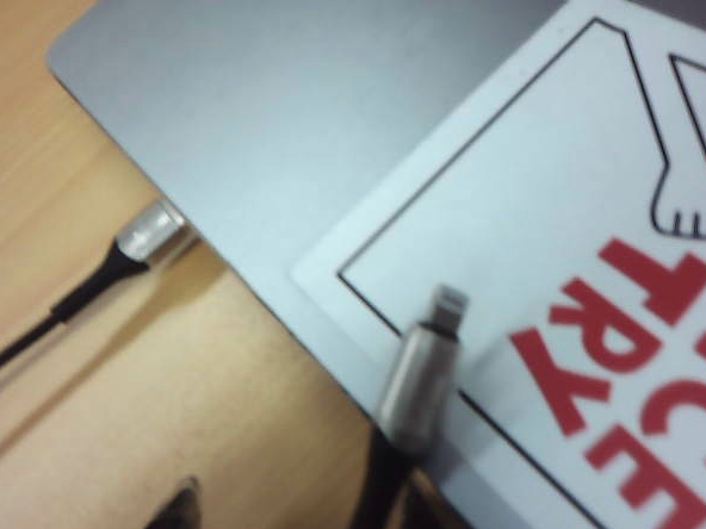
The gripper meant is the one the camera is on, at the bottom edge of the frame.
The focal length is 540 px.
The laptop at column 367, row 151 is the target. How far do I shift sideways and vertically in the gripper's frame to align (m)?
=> 0.013 to the right; 0.048 up
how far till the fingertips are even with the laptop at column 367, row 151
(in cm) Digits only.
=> 5.4
